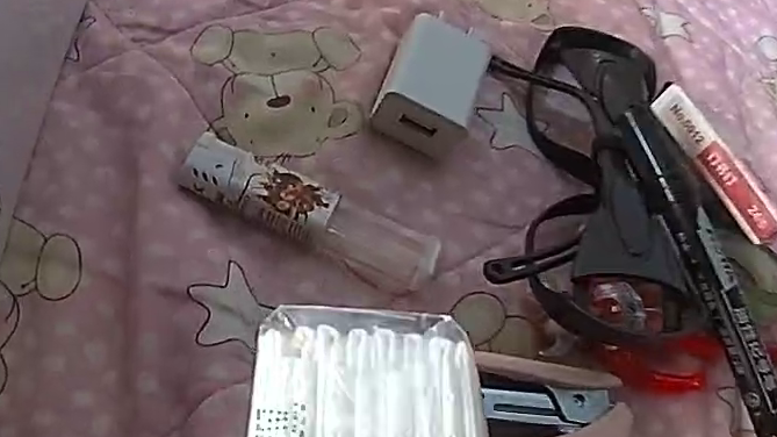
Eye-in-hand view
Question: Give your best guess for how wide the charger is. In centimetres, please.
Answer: 3.0 cm

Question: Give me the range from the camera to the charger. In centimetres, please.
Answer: 22.5 cm

